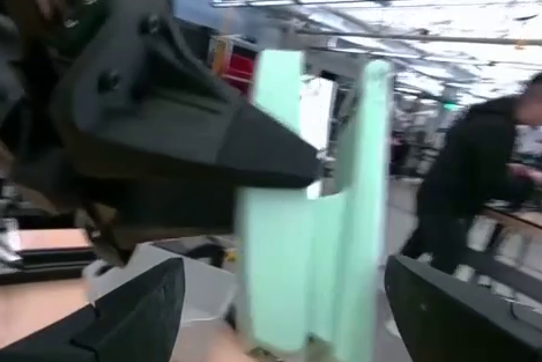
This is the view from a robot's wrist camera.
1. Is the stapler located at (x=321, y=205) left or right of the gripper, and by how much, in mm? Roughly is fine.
Right by 13mm.
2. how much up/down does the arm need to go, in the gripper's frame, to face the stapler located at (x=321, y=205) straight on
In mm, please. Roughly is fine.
Up by 14mm.
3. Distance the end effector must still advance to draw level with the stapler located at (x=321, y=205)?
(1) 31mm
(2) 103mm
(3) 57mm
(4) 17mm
(4)
